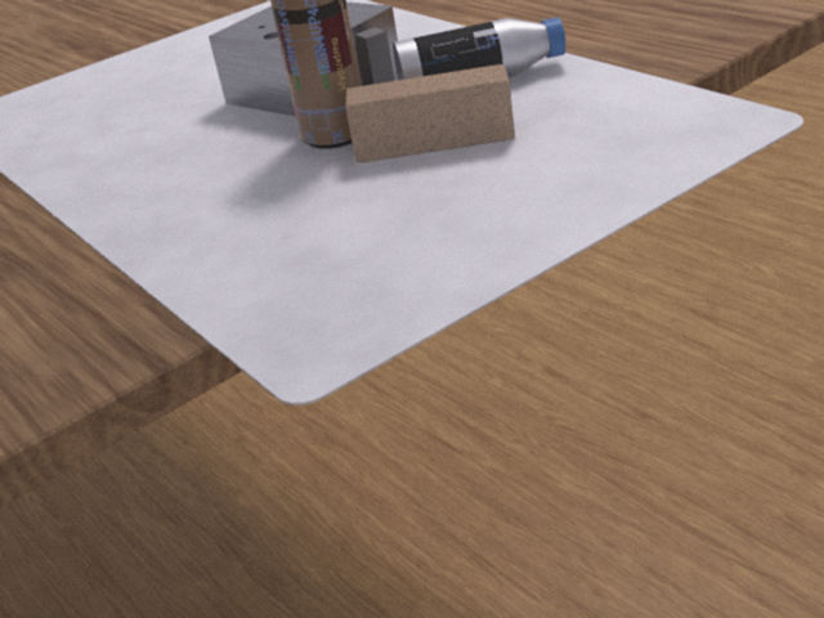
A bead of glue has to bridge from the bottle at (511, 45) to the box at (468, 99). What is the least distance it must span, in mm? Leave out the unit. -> 58
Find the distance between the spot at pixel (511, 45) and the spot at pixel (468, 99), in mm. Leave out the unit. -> 114
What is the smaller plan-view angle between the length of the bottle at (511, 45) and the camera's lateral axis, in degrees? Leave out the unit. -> 10
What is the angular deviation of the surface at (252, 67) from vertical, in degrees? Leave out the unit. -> 0
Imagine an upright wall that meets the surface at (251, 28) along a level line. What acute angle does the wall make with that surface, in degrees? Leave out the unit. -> 90
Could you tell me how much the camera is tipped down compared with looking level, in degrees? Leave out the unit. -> 33
